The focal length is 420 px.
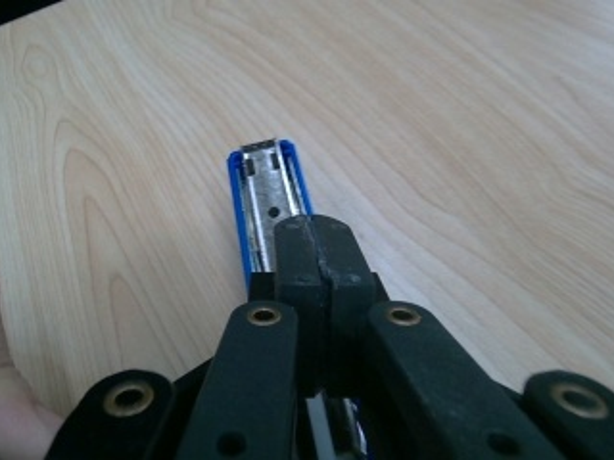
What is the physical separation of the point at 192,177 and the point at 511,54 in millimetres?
175

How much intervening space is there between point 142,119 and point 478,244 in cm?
17.8

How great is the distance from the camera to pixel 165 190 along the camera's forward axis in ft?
0.630

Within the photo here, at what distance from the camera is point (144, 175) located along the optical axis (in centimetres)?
19.9

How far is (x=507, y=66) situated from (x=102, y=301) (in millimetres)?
222

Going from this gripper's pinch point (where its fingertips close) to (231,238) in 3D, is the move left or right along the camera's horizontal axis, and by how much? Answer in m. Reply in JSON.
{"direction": "left", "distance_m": 0.032}

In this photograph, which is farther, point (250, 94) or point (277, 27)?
point (277, 27)

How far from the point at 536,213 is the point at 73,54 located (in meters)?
0.284

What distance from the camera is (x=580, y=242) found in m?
0.162

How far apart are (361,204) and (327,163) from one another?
1.08 inches

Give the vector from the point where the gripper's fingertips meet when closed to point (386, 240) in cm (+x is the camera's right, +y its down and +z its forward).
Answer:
(3.1, -0.2, 5.6)

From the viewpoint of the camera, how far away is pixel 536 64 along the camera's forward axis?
217 millimetres

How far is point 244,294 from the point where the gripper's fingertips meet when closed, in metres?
0.055

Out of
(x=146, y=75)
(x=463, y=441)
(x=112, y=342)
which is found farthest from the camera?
(x=146, y=75)

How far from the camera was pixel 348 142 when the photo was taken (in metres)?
0.199

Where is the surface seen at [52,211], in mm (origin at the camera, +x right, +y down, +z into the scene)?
(-122, -9, 191)

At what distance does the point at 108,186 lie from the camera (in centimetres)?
19.7

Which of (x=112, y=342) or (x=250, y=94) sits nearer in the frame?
(x=112, y=342)

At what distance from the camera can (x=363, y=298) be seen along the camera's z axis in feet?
0.252

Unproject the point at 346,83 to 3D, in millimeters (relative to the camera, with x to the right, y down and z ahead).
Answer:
(20, -78, 223)

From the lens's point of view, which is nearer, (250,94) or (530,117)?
(530,117)

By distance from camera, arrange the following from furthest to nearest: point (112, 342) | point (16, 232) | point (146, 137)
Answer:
1. point (146, 137)
2. point (16, 232)
3. point (112, 342)

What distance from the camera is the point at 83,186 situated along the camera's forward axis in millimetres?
198

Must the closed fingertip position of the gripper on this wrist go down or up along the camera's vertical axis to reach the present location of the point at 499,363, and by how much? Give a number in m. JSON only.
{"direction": "down", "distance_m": 0.037}

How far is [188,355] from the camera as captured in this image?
5.84 inches

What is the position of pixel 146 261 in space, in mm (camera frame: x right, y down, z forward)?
(-68, 13, 171)

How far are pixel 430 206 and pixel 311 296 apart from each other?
0.112 m
